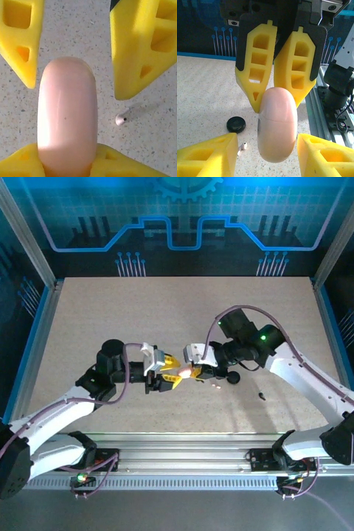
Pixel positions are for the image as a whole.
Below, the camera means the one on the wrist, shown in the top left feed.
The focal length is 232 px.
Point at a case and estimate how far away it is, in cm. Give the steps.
Position in the image: (65, 115)
Edge pixels: (37, 121), (97, 121)
Size in the image = 97 - 37 = 60 px
True size: about 2.0 cm
Depth = focal length * true size / size in the image = 232 * 2.0 / 60 = 7.7 cm
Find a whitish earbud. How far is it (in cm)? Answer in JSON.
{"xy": [122, 119], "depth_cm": 32.3}
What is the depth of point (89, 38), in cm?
37.8
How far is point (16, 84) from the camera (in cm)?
33.5
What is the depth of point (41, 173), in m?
0.069
